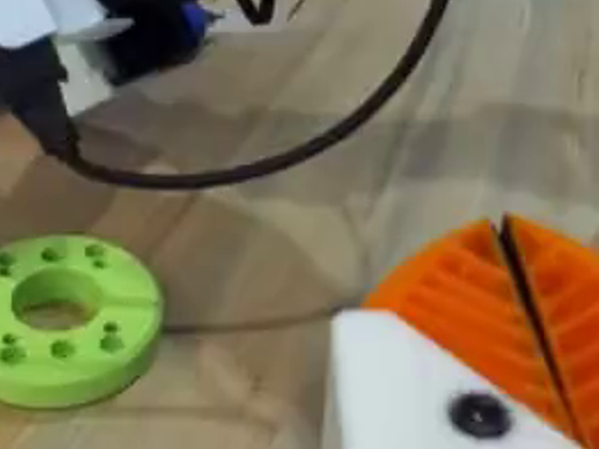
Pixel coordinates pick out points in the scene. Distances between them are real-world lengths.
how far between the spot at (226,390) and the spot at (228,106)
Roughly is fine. around 23 cm
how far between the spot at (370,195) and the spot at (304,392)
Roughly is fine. around 15 cm
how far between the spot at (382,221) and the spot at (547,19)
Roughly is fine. around 35 cm
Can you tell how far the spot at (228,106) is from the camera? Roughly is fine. around 53 cm
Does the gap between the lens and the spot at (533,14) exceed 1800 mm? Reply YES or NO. NO
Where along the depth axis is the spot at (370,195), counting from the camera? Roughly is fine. around 48 cm
